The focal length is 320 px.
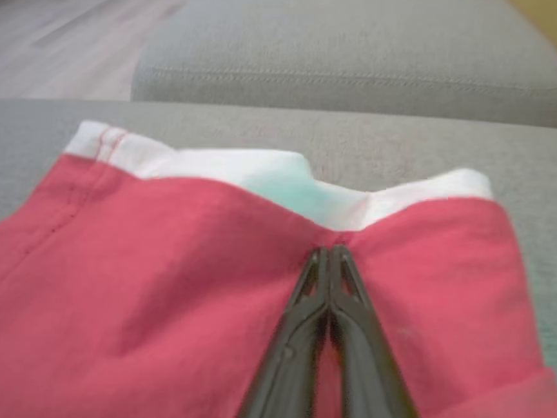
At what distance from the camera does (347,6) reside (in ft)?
1.33

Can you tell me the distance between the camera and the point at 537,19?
0.46 metres

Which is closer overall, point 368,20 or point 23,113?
point 23,113

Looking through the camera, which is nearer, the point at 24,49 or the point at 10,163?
the point at 10,163

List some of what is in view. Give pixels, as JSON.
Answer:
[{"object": "white hem", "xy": [202, 162]}]

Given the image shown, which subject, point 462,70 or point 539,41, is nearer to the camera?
point 462,70

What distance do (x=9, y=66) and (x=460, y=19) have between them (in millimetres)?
1556

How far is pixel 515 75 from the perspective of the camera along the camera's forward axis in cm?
32.0

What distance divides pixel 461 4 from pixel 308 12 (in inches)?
8.61

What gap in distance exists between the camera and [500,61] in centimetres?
32.8

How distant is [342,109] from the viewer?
0.35 metres

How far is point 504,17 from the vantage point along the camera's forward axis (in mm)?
406

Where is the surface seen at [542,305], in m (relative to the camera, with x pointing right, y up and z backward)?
(0.093, -0.034, -0.098)

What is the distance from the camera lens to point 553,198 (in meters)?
0.14

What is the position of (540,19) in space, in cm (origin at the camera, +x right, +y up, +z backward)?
(40.3, 29.6, -44.8)

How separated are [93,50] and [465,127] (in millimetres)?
1523

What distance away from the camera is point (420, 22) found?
1.224 feet

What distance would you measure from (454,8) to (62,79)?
1.25m
